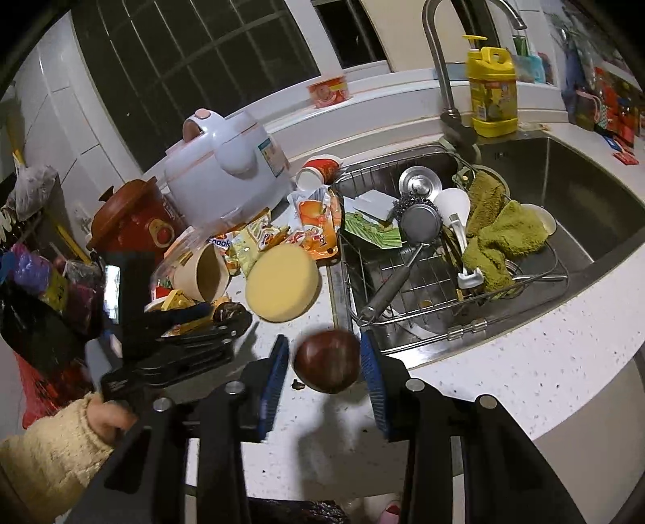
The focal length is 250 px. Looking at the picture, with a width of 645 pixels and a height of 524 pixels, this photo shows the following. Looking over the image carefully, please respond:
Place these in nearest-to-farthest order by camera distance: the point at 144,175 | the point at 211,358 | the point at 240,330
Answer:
the point at 211,358 < the point at 240,330 < the point at 144,175

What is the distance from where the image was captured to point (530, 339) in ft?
0.482

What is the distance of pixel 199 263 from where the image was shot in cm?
31.4

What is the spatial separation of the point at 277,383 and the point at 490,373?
0.518 ft

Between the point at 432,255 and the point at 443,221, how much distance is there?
6.0 cm

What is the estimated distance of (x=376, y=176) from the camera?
440mm

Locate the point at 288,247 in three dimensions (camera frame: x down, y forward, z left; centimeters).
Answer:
(-3.5, 26.9, 3.9)

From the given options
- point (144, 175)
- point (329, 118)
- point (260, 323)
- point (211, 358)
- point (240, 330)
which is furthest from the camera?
point (144, 175)

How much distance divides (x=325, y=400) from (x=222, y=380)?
0.118m

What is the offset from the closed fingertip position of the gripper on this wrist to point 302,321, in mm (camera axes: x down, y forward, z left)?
(6, 122, 24)

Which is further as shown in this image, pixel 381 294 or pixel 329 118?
pixel 329 118

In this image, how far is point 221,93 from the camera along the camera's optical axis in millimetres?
561

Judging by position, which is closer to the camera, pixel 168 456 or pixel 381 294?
pixel 168 456

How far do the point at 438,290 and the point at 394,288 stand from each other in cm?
9.6

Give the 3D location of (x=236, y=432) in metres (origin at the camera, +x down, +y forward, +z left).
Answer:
(0.045, 0.060, 0.026)

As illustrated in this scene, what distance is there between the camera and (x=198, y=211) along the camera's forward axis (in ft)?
1.158

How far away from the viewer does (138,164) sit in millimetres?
539

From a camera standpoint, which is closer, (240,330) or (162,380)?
(162,380)

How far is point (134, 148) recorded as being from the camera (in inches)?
20.42

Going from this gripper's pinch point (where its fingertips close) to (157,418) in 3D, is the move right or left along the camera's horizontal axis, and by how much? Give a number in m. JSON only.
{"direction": "left", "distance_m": 0.056}

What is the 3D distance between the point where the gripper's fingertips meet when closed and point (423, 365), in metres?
0.095

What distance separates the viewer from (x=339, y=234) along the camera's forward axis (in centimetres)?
30.2

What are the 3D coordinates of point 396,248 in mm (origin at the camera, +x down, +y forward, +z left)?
(-46, 347, -104)

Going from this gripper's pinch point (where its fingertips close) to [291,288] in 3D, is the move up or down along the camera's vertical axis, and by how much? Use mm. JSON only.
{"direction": "up", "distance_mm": 28}

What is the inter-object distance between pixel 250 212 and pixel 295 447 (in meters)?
0.329

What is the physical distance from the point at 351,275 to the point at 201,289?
0.701ft

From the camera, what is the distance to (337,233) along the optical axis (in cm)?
28.5
